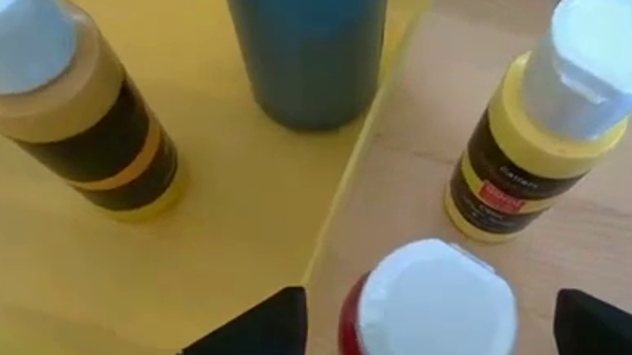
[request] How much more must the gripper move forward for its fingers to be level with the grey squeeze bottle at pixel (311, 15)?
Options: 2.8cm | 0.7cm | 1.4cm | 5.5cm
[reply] 5.5cm
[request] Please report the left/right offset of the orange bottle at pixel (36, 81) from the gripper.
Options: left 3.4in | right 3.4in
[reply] left 3.4in
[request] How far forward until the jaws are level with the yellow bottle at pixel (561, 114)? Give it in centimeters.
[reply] 2.3cm
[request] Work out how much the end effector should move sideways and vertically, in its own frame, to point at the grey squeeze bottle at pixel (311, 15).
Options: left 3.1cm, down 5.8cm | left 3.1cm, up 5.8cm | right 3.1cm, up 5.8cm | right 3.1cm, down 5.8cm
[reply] left 3.1cm, up 5.8cm
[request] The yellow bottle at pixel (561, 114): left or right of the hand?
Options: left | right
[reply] right
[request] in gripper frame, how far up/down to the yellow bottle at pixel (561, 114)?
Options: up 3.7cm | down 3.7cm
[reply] up 3.7cm
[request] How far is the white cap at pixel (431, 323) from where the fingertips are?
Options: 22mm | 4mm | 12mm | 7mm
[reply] 22mm
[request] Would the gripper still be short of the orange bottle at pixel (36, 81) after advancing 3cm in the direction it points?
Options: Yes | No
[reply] No
